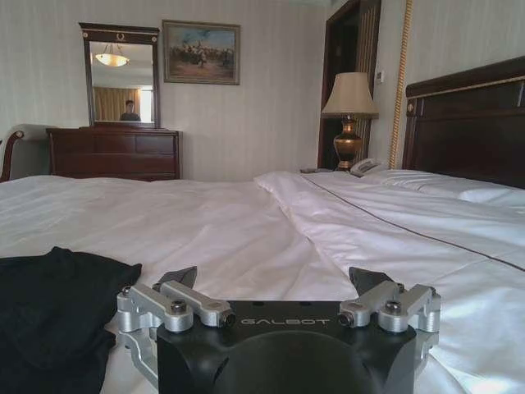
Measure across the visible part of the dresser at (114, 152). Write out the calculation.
Real size ≈ 116.2 cm
Edges: (50, 150), (180, 155)
Size in the image = sqrt((180 - 50)^2 + (155 - 150)^2) = 130 px
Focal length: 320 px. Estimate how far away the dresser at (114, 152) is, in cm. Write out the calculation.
Distance = focal length * real size / size in the image = 320 * 116.2 / 130 = 286.0 cm
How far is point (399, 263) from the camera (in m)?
0.535
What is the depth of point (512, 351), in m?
0.323
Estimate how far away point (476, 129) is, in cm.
151.8
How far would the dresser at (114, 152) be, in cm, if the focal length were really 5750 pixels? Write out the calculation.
Distance = focal length * real size / size in the image = 5750 * 116.2 / 130 = 5139.6 cm
